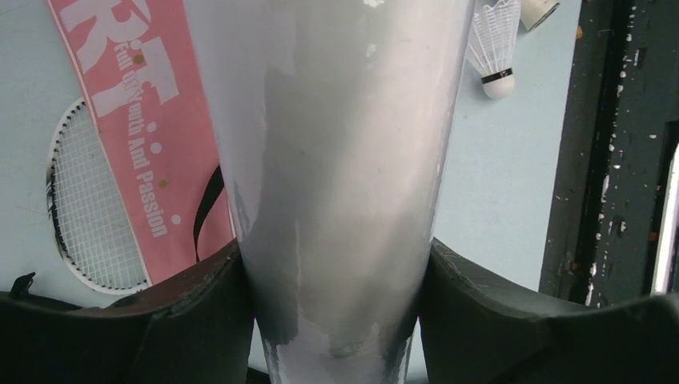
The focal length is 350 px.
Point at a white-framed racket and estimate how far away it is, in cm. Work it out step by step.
Pixel: (95, 239)
Endpoints: (56, 128), (114, 294)
Apparent size = sqrt((114 - 56)^2 + (294 - 128)^2) = 176 px
Actual size: about 21.3 cm
Depth = focal length * actual size / apparent size = 350 * 21.3 / 176 = 42.4 cm
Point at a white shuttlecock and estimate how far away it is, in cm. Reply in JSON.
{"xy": [496, 19], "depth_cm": 28.7}
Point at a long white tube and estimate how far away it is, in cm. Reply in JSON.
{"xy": [331, 74], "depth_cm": 6.0}
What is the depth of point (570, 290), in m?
0.315
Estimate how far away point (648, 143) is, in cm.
30.1
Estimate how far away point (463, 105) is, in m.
0.333
